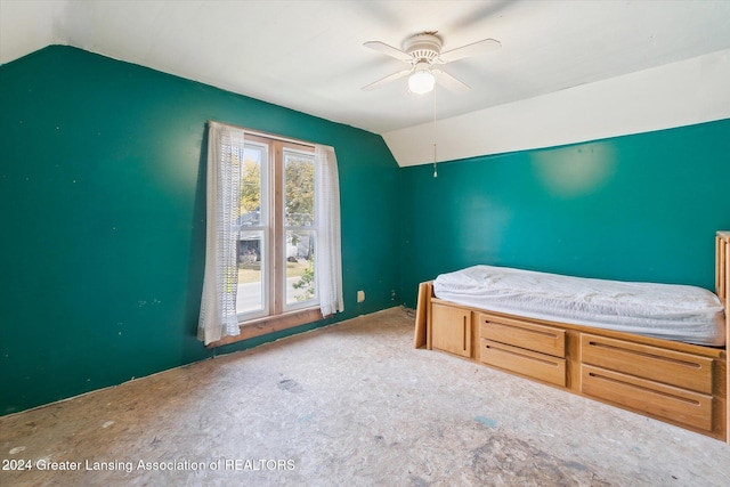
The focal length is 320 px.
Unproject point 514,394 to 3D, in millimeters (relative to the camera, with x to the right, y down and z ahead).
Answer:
(1068, 1072, 2283)

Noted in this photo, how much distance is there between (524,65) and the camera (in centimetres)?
240

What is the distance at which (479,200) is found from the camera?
3895 mm

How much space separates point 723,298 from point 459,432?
2.00 metres

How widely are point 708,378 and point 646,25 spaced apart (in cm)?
208

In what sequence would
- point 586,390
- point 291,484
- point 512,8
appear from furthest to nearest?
1. point 586,390
2. point 512,8
3. point 291,484

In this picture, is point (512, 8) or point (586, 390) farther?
point (586, 390)

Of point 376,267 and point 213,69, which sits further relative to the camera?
point 376,267

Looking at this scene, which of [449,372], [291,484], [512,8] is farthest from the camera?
[449,372]

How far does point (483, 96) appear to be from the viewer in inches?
118

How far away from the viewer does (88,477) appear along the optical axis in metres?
1.53

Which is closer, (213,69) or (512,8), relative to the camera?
(512,8)

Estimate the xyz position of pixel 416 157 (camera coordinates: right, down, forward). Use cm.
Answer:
(71, -116, 436)

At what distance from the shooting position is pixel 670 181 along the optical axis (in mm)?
2697

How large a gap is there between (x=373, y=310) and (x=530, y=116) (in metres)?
2.86

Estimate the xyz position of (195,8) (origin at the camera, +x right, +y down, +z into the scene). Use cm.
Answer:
(-94, -130, 177)

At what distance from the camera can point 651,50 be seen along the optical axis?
218 cm

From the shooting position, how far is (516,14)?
1.82 meters

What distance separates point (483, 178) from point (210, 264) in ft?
10.2

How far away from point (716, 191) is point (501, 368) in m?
2.18

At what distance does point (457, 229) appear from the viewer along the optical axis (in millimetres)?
4102

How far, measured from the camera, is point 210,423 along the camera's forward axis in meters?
1.95

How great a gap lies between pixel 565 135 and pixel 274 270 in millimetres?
3189
